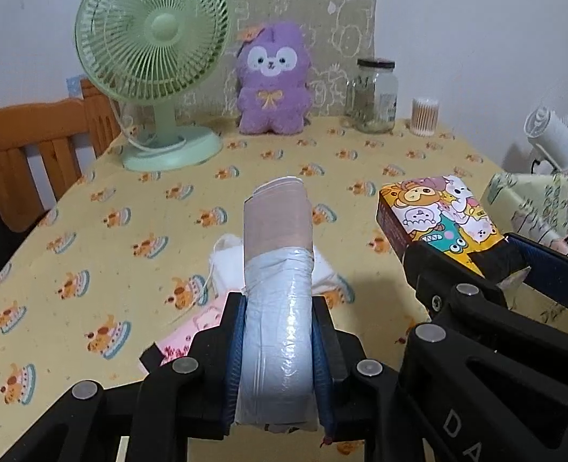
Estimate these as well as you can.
i need the depth for pixel x=28, y=241
Answer:
Roughly 31.6 cm from the viewpoint.
Quick sanity check: pixel x=438, y=50 more than 30 cm out from the camera?
Answer:
Yes
If you measured from the camera, would pixel x=170, y=339 or pixel x=460, y=49 be closer?
Answer:
pixel x=170, y=339
For this image, determine the depth of pixel x=367, y=286.
Answer:
26.8 cm from the camera.
Where along the depth axis is pixel x=431, y=143, counting from the camera?
Answer:
Somewhere near 56.0 cm.
Estimate how far from the lens pixel x=136, y=103 is.
Answer:
The depth is 38.7 cm.
Measure the straight-line distance from pixel x=367, y=286 to pixel x=438, y=50.
Answer:
About 63.4 cm, straight-line.
